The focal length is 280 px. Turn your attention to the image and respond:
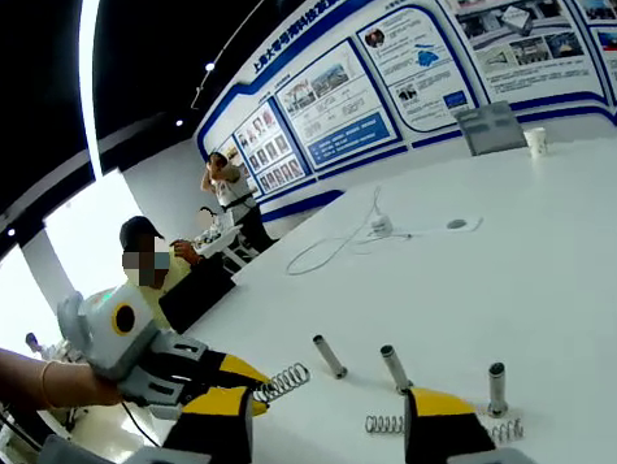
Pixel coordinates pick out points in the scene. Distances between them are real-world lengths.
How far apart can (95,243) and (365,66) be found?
4.462m

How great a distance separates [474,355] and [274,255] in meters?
0.717

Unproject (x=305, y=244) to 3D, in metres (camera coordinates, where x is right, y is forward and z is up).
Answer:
(-0.008, 0.800, -0.038)

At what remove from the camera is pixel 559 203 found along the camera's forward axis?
32.9 cm

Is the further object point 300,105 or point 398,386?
point 300,105

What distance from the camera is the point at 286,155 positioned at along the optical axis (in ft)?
10.810

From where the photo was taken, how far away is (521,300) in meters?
0.222

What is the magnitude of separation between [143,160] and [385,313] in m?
5.026

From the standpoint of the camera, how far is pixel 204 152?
464.2cm

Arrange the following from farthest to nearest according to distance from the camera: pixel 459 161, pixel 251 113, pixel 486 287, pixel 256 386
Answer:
pixel 251 113 > pixel 459 161 > pixel 486 287 > pixel 256 386

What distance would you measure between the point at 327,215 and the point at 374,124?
5.490ft

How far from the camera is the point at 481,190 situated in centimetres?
55.1

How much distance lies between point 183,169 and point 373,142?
356.0 cm

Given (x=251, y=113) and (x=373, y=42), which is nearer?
(x=373, y=42)

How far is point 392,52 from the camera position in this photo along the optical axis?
1.802m

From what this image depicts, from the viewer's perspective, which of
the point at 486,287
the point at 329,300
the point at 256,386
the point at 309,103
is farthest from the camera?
the point at 309,103

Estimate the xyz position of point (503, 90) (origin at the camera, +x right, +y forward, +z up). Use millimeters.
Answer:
(1340, 1390, 1073)

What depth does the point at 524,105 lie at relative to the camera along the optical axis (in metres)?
1.335

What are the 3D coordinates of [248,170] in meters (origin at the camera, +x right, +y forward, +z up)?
(-0.910, 4.025, 0.937)

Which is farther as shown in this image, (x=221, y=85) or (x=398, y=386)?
(x=221, y=85)

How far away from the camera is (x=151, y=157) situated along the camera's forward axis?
4.174 metres

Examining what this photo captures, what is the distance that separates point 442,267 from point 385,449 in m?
0.274

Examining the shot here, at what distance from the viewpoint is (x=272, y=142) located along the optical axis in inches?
131.82
